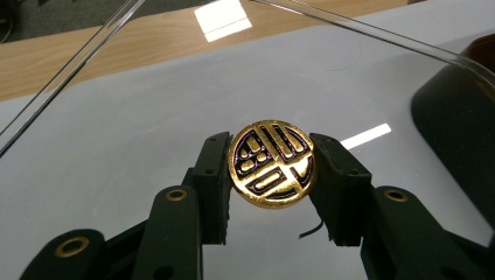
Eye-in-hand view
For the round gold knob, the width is 30 mm.
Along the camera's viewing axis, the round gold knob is 90 mm out.
